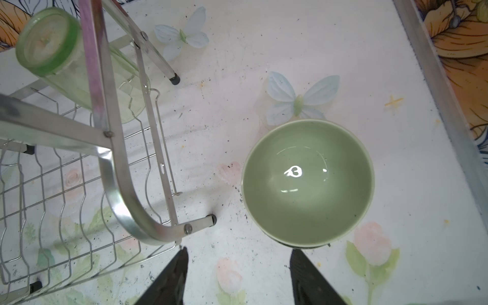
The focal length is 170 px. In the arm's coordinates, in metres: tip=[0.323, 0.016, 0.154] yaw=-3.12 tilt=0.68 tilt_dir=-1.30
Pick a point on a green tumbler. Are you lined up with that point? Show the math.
Green tumbler: at (66, 60)
Spot straight below the gripper: (258, 221)
Gap right in the picture ≈ -0.151 m
Gap up in the picture ≈ 0.142 m
Picture right, in the arm's axes = (cos(yaw), sin(yaw)) = (cos(-3.12), sin(-3.12)) = (-1.000, -0.022)
Picture up, in the arm's axes = (-sin(yaw), cos(yaw)) = (0.022, -1.000)
Move = gap right · picture right + gap up · picture up = -0.151 · (-1.000, -0.022) + 0.142 · (0.022, -1.000) = (0.154, -0.139) m
New position = tip + move = (0.323, 0.016) + (0.154, -0.139) = (0.477, -0.123) m
Distance to move = √(0.154² + (-0.139)²) = 0.207 m
Lined up (within 0.02 m)? 0.207 ≥ 0.02, so no
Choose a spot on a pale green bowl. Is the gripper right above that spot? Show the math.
Pale green bowl: at (307, 182)
Spot straight below the gripper: (258, 221)
Gap right in the picture ≈ 0.061 m
Gap up in the picture ≈ 0.046 m
Picture right, in the arm's axes = (cos(yaw), sin(yaw)) = (cos(-3.12), sin(-3.12)) = (-1.000, -0.022)
Picture up, in the arm's axes = (-sin(yaw), cos(yaw)) = (0.022, -1.000)
Move = gap right · picture right + gap up · picture up = 0.061 · (-1.000, -0.022) + 0.046 · (0.022, -1.000) = (-0.060, -0.047) m
New position = tip + move = (0.323, 0.016) + (-0.060, -0.047) = (0.263, -0.031) m
Distance to move = √((-0.060)² + (-0.047)²) = 0.076 m
Lined up (within 0.02 m)? 0.076 ≥ 0.02, so no
